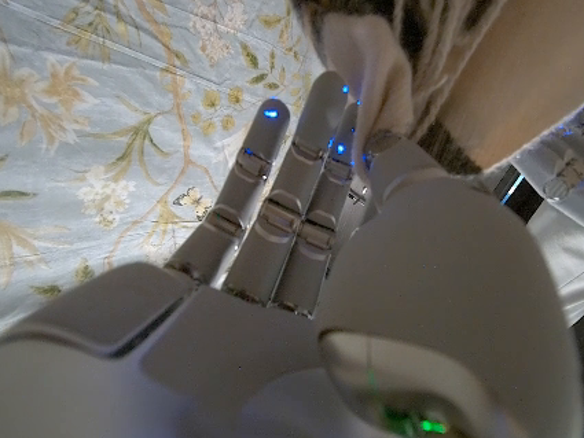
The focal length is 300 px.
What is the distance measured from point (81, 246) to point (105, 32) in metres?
0.284

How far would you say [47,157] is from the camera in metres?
0.403

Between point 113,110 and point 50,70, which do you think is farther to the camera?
point 113,110

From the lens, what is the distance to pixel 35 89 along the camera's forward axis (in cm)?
36.5

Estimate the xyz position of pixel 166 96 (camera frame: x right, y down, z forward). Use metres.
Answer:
(-0.179, -0.162, 0.468)

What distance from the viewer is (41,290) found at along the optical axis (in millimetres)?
482

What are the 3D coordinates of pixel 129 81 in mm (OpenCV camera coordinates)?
(-209, -164, 425)

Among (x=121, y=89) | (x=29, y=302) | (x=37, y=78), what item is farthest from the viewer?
(x=29, y=302)

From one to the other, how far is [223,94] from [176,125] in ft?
0.303

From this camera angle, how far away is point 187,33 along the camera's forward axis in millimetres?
444

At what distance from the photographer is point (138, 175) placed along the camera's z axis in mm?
496

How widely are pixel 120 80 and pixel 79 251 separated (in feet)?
0.816

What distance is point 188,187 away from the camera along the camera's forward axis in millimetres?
576

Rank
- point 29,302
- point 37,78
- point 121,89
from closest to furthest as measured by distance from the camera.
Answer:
point 37,78 < point 121,89 < point 29,302

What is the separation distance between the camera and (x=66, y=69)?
374mm

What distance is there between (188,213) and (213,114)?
0.182m

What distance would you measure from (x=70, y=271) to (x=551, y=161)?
1.983ft

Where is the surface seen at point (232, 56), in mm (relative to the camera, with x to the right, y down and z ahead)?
(-92, -237, 508)

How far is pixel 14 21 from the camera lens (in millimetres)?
329

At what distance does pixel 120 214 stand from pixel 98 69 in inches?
7.96

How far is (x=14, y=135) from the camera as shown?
37.1cm

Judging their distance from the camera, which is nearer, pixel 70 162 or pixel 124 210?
pixel 70 162

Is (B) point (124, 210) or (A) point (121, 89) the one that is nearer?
(A) point (121, 89)
